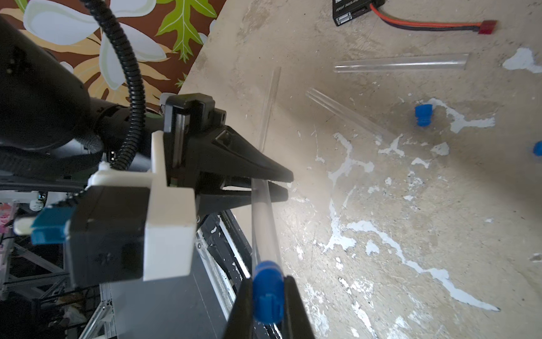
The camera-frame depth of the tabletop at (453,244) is 22 cm.
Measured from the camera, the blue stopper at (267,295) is 8 cm away.
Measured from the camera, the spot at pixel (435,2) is 26 cm away.
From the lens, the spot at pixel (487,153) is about 21 cm away.
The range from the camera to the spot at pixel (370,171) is 27 cm.
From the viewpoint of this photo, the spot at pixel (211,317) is 38 cm away.
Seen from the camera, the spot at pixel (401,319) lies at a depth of 23 cm.
